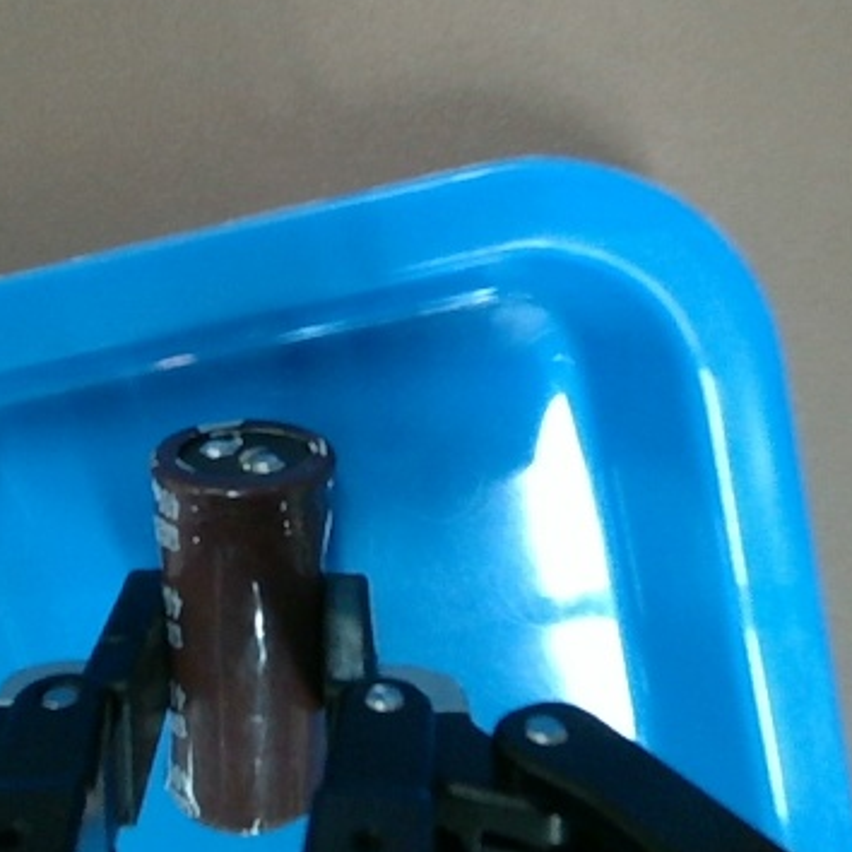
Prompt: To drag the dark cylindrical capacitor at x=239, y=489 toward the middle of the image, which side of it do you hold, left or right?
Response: right

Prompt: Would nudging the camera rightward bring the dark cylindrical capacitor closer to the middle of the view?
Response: no

